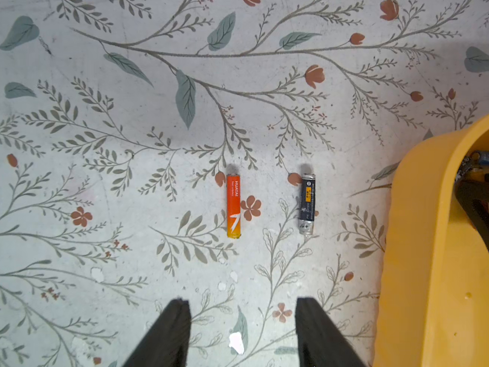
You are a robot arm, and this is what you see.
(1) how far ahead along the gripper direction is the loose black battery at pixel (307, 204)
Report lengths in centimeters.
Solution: 9.2cm.
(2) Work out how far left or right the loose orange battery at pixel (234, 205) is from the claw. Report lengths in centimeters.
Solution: 1.1cm left.
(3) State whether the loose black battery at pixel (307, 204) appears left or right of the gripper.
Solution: Right.
